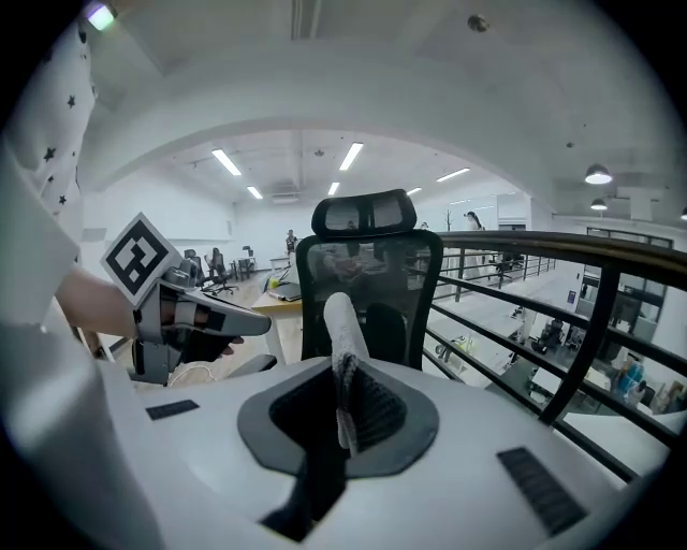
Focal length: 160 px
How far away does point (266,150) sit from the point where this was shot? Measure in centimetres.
Roughly 279.2 centimetres

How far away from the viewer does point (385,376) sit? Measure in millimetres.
Roughly 73 millimetres

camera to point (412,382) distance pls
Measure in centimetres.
Roughly 6.4 centimetres

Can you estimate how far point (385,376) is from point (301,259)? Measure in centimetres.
Roughly 59.2 centimetres

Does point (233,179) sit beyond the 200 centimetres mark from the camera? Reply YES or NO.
YES

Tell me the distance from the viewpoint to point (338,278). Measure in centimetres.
Roughly 57.2 centimetres

